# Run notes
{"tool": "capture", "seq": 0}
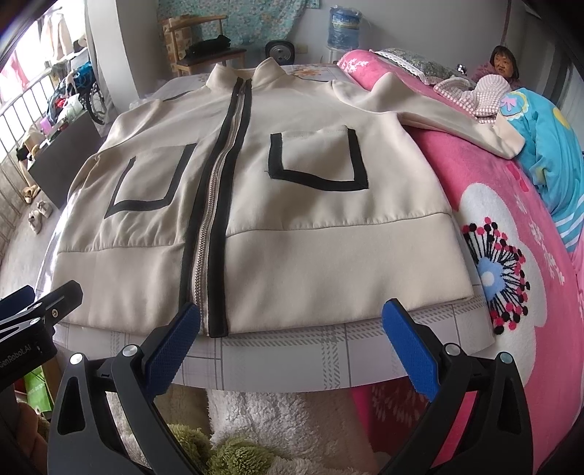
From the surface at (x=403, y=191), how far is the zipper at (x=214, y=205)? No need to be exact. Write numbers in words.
Eight inches.
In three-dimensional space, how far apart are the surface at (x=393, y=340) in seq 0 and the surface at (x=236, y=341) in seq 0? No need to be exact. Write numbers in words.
Five inches.
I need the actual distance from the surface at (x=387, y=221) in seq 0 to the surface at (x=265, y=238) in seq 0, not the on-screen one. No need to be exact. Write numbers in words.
Five inches.
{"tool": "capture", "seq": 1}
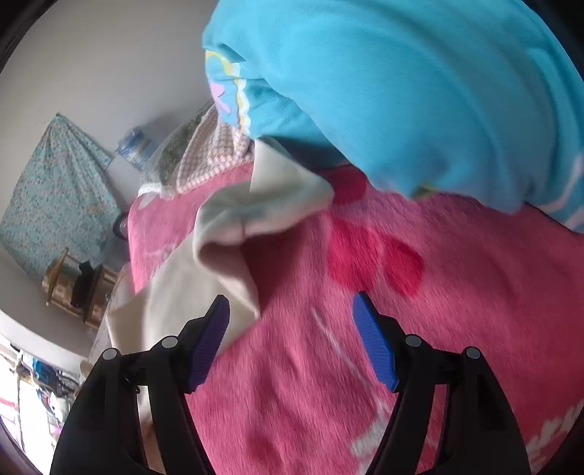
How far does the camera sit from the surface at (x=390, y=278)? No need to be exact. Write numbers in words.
Five inches.
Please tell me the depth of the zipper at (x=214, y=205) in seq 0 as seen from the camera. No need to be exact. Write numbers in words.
Nine inches.
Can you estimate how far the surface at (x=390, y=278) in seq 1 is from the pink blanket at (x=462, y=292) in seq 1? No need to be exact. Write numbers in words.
Two inches.
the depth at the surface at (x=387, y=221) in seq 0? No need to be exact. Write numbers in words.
Eight inches.
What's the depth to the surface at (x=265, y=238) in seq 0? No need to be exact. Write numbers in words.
Eight inches.
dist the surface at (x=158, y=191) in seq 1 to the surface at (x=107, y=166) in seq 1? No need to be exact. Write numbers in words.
Fifty-nine inches.
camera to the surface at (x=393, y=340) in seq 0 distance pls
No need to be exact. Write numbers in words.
Four inches.
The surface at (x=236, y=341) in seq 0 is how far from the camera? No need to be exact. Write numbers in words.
Six inches.
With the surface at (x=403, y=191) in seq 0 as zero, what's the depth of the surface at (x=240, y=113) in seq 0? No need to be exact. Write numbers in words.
Five inches.
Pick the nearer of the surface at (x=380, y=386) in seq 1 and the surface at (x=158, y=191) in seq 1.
The surface at (x=380, y=386) in seq 1.
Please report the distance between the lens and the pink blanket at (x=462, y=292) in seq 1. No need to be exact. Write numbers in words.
Four inches.
